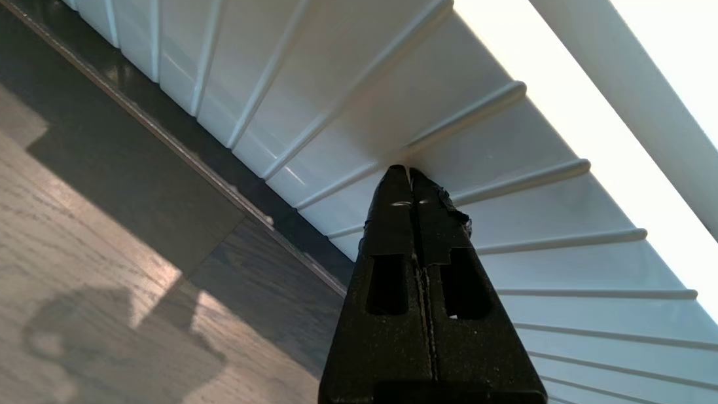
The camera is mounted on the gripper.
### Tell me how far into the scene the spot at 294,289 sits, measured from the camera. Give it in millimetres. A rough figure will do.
465 mm.

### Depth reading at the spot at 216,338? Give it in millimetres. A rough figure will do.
425 mm.

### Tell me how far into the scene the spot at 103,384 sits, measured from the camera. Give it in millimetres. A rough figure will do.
381 mm.

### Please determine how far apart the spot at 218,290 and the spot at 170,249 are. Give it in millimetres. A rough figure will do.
62 mm.

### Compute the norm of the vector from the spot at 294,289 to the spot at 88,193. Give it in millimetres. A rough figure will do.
220 mm.

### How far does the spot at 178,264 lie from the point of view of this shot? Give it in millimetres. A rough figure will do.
422 mm.

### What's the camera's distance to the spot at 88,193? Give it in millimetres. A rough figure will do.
402 mm.

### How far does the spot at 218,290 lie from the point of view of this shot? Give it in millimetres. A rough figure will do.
433 mm.

